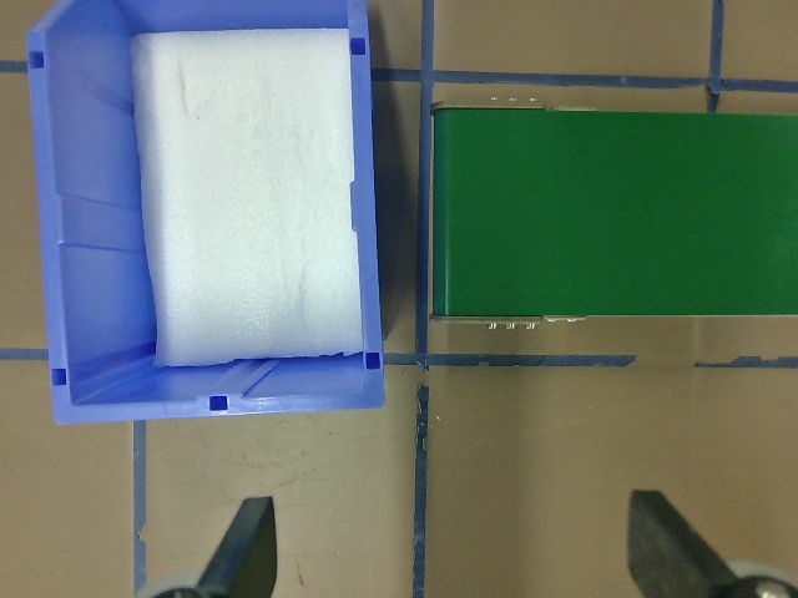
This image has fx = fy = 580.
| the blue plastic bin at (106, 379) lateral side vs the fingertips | Left |
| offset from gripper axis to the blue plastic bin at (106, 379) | Left: 0.22 m, then down: 0.02 m |
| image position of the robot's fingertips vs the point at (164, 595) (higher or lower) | Higher |
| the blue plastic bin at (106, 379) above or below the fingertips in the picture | Above |
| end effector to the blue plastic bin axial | 0.23 m |
